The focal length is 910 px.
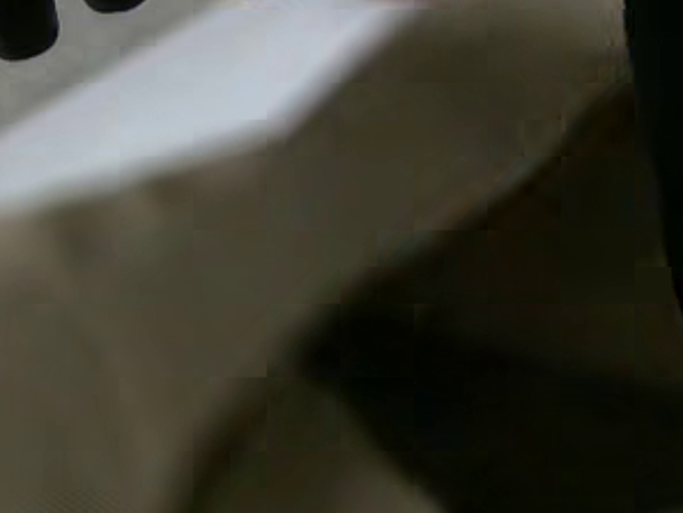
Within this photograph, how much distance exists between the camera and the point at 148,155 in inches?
21.65

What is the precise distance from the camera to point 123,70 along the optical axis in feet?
2.598

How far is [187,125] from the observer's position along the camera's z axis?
580mm

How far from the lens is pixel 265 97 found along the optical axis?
57.3 cm

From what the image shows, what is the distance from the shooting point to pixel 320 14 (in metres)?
0.705

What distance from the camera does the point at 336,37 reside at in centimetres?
63.7
